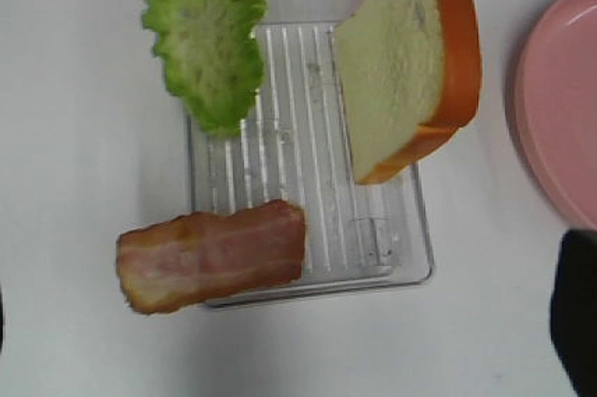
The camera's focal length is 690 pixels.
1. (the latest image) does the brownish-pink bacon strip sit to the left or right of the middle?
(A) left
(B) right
A
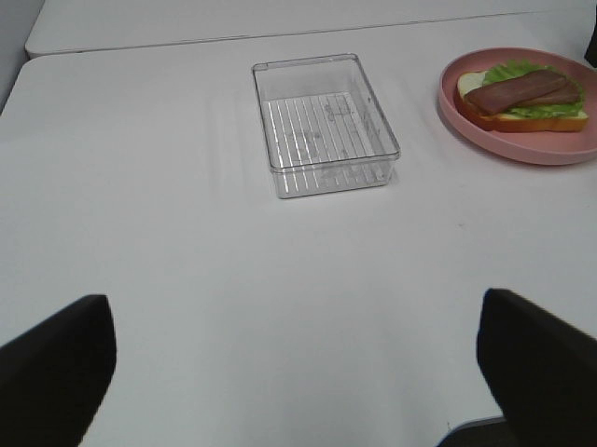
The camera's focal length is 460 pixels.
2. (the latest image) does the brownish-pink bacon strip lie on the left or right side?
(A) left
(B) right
B
